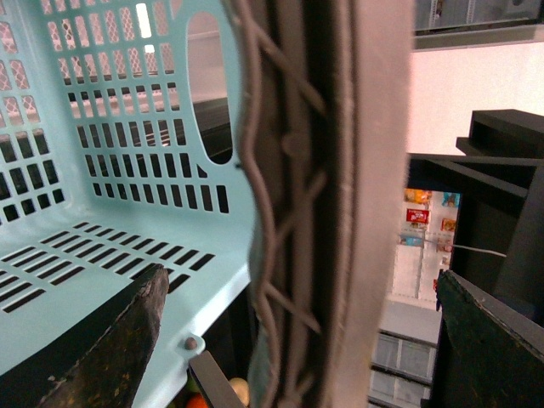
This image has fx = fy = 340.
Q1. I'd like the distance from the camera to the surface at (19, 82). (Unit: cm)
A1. 28.1 centimetres from the camera.

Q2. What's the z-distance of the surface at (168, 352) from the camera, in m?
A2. That's 0.184 metres.

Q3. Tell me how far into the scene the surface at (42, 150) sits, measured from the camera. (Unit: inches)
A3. That's 12.0 inches.

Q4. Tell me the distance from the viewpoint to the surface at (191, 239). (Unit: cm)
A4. Estimated at 28.5 centimetres.

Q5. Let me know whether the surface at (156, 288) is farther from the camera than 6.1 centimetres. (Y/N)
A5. Y

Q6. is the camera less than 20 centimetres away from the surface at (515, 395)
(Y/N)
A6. Y

